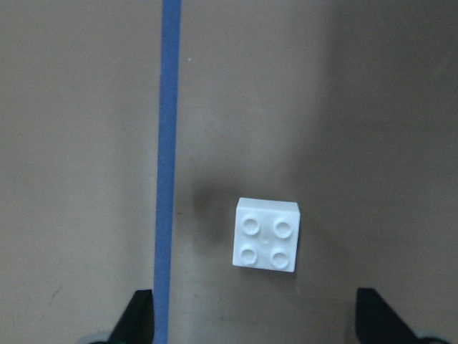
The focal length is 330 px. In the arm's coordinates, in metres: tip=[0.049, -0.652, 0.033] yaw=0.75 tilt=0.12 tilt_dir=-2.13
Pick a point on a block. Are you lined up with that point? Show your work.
Block: at (266, 233)
Going straight down, the gripper lands at: (259, 263)
Offset right in the picture ≈ 0.005 m
Offset up in the picture ≈ 0.025 m
Picture right, in the arm's axes = (cos(yaw), sin(yaw)) = (cos(0.75), sin(0.75)) = (0.732, 0.682)
Picture up, in the arm's axes = (-sin(yaw), cos(yaw)) = (-0.682, 0.732)
Move = offset right × picture right + offset up × picture up = 0.005 × (0.732, 0.682) + 0.025 × (-0.682, 0.732) = (-0.013, 0.022) m
New position = tip + move = (0.049, -0.652) + (-0.013, 0.022) = (0.036, -0.630) m
Length of the move = √((-0.013)² + 0.022²) = 0.026 m
Lined up (within 0.02 m)? 0.026 ≥ 0.02, so no
